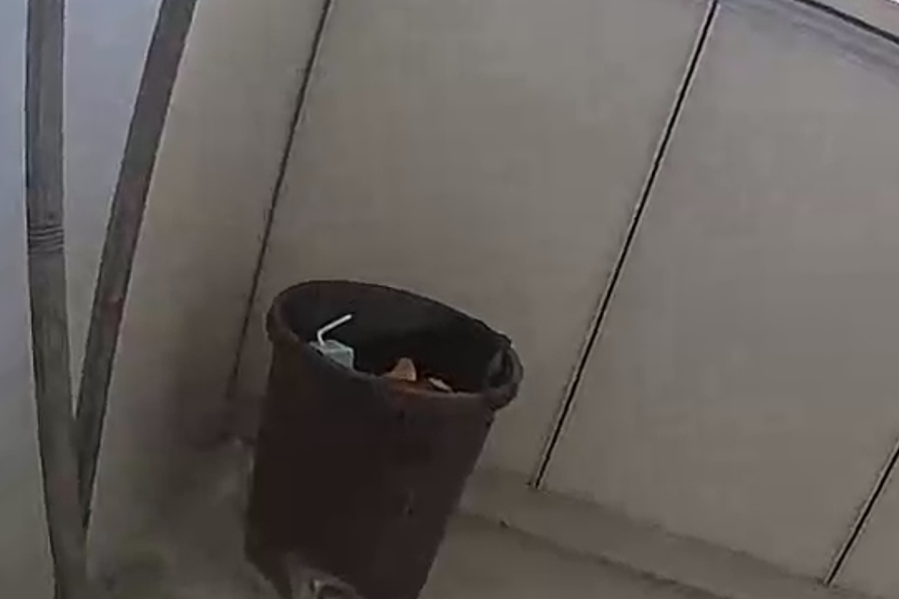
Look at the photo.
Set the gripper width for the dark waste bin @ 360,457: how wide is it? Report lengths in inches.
Just about 8.4 inches.

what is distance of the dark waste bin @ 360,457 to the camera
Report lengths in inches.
It's about 37.9 inches away.

